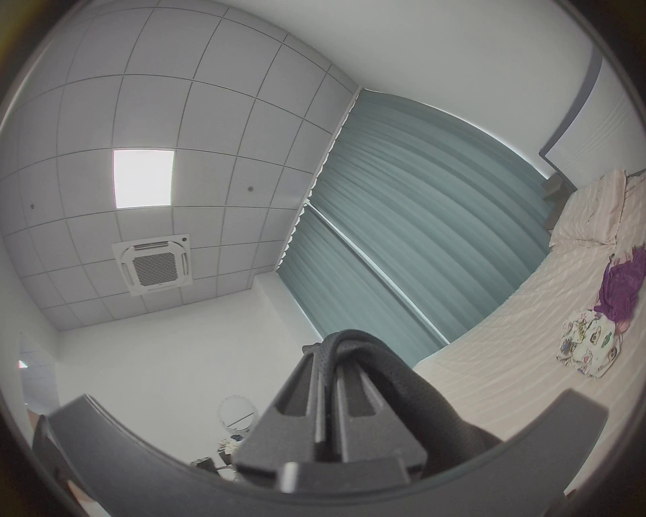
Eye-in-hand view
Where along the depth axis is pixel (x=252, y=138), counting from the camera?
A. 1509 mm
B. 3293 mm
A
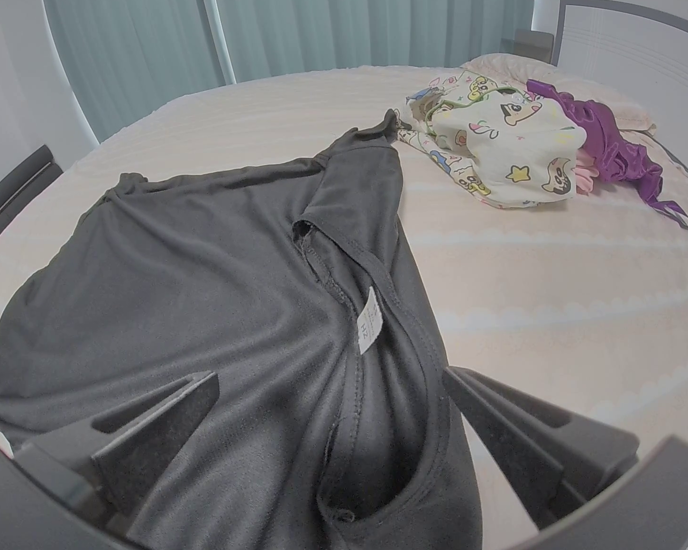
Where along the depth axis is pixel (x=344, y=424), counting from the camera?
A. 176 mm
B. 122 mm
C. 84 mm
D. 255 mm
B
